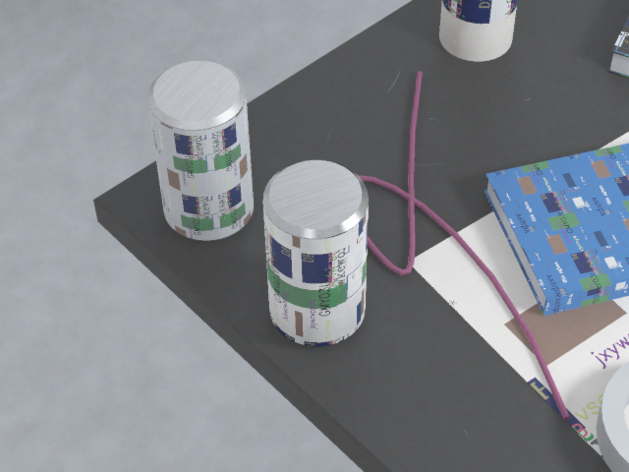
what depth is pixel (x=326, y=167) at
(a) 868 mm
(b) 523 mm
a
The can at (x=316, y=252) and pixel (x=532, y=212): which is further from the camera?
(a) the can at (x=316, y=252)
(b) pixel (x=532, y=212)
b
For this image, determine the depth of pixel (x=246, y=163).
(a) 952 mm
(b) 1865 mm
a
Depth estimate for pixel (x=241, y=27), please.
(a) 2443 mm
(b) 1419 mm
a
Pixel (x=480, y=5) and pixel (x=261, y=383): which of them is farther from the lens?
(a) pixel (x=261, y=383)
(b) pixel (x=480, y=5)
a
